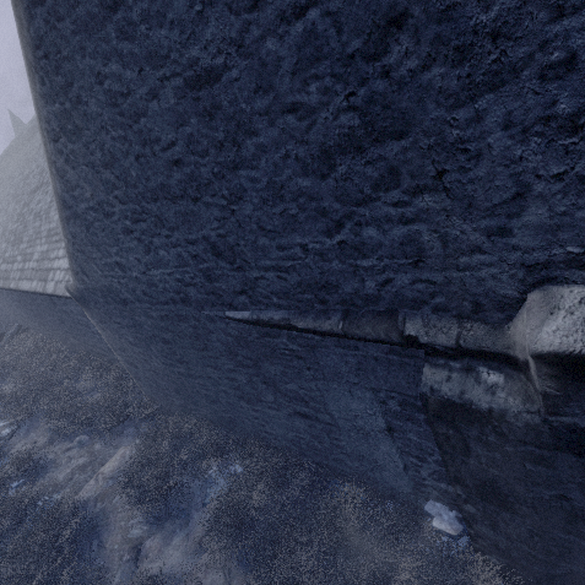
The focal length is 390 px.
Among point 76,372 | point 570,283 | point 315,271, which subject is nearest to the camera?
point 570,283

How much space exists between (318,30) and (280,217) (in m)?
1.39

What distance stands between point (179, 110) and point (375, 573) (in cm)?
490

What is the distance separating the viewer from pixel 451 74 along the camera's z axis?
1.86 meters

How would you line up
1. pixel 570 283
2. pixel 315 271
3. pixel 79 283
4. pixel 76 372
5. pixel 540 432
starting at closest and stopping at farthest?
pixel 570 283 < pixel 540 432 < pixel 315 271 < pixel 79 283 < pixel 76 372

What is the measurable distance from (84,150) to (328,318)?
3.32 m

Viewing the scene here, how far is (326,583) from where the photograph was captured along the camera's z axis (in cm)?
423

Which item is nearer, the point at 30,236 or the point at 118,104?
the point at 118,104

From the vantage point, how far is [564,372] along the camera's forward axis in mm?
2096

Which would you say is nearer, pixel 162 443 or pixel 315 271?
pixel 315 271

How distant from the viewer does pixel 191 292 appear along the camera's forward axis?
15.7 ft

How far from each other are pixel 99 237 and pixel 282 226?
3.33 metres

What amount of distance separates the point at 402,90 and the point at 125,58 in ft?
7.87

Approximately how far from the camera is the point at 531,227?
6.73 feet

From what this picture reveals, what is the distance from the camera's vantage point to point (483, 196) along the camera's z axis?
6.94 ft

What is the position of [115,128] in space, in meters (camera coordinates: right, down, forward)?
(-1.74, -1.62, 3.73)

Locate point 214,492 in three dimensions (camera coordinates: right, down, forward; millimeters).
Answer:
(-1209, 3036, 6168)

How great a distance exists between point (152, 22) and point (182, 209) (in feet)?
5.27

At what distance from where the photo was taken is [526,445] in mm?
2624

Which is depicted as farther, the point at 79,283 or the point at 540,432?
the point at 79,283

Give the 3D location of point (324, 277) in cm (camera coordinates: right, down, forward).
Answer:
(27, -13, 333)

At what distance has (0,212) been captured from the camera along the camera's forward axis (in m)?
20.2

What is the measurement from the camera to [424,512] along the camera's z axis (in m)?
4.51
